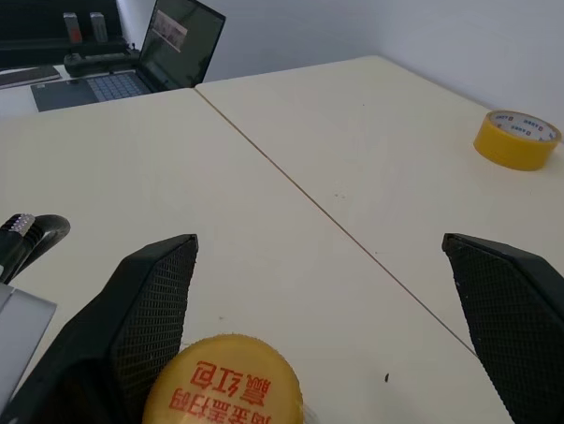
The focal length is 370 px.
estimated depth of the spot at x=335, y=204: 37 centimeters.
camera range to the spot at x=362, y=194: 38 centimeters.
viewer distance to the spot at x=406, y=401: 22 centimeters.
camera-to-spot at x=82, y=58 distance: 92 centimeters.
depth reading for the spot at x=222, y=122: 49 centimeters.
estimated depth of the spot at x=493, y=281: 8 centimeters.
